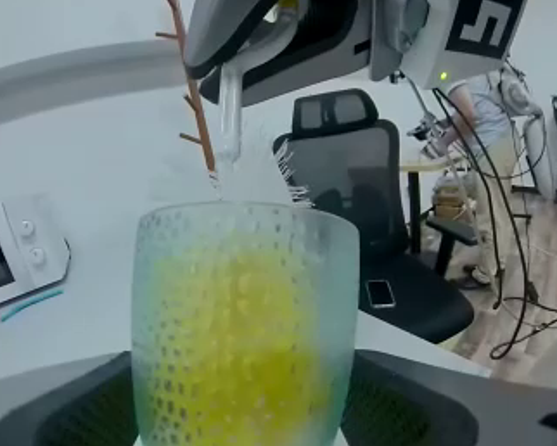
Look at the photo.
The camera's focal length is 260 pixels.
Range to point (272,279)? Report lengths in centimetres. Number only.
6.3
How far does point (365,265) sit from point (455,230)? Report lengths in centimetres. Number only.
36.8
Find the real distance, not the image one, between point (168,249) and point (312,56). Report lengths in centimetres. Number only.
12.5
